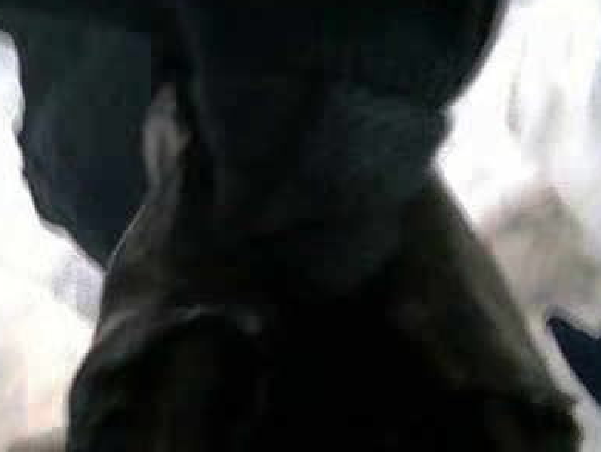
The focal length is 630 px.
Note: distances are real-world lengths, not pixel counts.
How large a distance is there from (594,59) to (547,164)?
0.578 feet

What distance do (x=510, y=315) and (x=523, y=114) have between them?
3.211 feet

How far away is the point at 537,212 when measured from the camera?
1072 mm

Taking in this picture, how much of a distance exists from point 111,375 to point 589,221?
45.81 inches

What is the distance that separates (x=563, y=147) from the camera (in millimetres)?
1050

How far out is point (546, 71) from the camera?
990 millimetres

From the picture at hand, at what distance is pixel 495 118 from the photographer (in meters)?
0.981

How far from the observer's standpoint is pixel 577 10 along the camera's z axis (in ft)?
3.200

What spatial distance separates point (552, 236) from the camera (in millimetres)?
1102

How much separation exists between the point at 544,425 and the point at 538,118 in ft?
3.309

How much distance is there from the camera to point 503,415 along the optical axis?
0.081 metres

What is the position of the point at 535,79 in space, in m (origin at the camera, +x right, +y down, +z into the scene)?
(0.356, -0.225, 0.986)

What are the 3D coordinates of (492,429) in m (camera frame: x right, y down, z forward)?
(0.023, 0.024, 0.080)

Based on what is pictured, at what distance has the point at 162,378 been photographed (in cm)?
7.8

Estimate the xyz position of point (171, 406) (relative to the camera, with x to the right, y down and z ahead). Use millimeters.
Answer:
(-16, 22, 77)

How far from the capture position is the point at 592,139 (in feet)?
3.506
